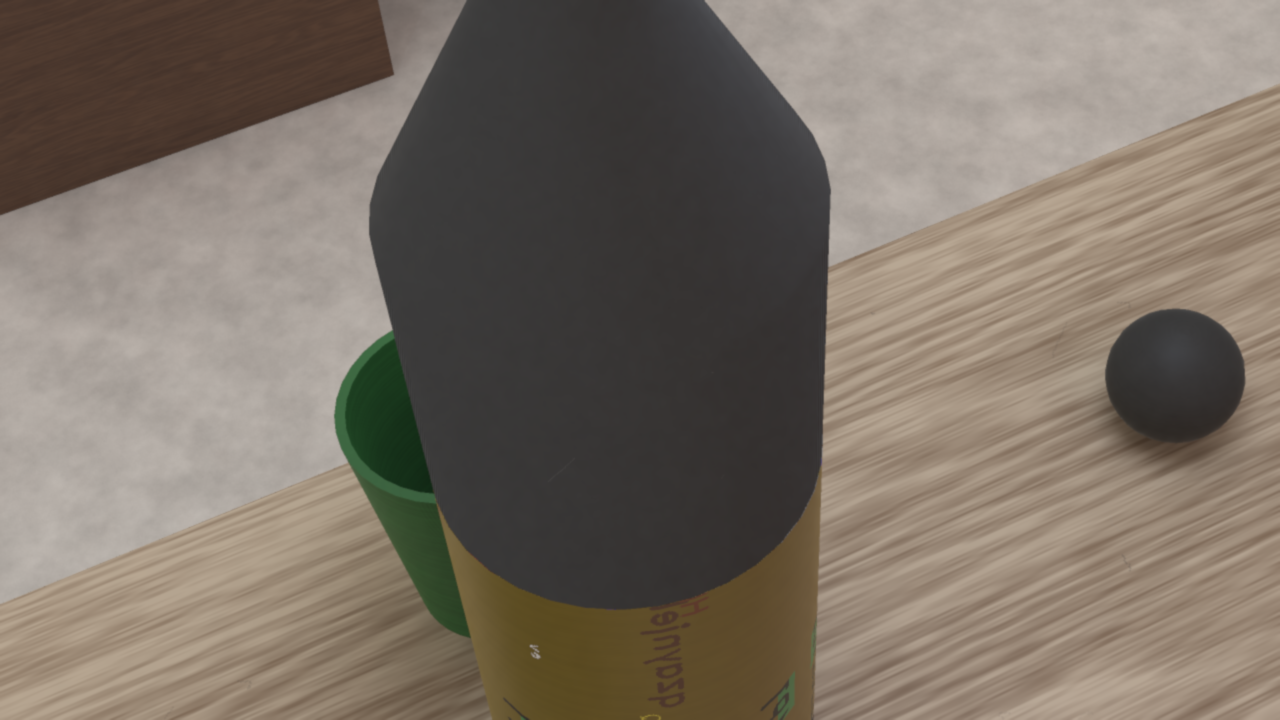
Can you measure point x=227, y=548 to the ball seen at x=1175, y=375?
About 30.3 cm.

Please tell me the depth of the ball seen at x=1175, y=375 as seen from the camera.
Its depth is about 55.1 cm.

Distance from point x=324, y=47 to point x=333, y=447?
That's roughly 51.3 cm.

